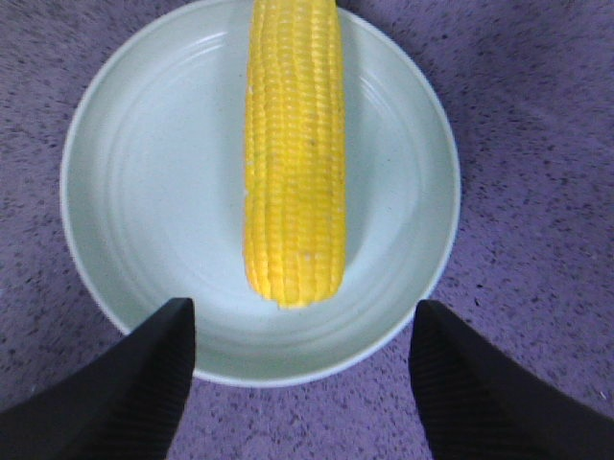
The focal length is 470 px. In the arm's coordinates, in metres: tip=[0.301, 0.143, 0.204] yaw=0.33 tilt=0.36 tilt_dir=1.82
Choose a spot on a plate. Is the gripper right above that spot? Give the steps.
Plate: at (152, 163)
Going straight down, the gripper lands at: (297, 283)
Error right in the image ≈ -0.073 m
Error up in the image ≈ 0.053 m
Image right, in the arm's axes = (cos(yaw), sin(yaw)) = (cos(0.33), sin(0.33)) = (0.946, 0.324)
Image up, in the arm's axes = (-sin(yaw), cos(yaw)) = (-0.324, 0.946)
Move = error right · image right + error up · image up = -0.073 · (0.946, 0.324) + 0.053 · (-0.324, 0.946) = (-0.086, 0.026) m
New position = tip + move = (0.301, 0.143) + (-0.086, 0.026) = (0.215, 0.169) m
Distance to move = √((-0.086)² + 0.026²) = 0.090 m
Lined up (within 0.02 m)? 0.090 ≥ 0.02, so no
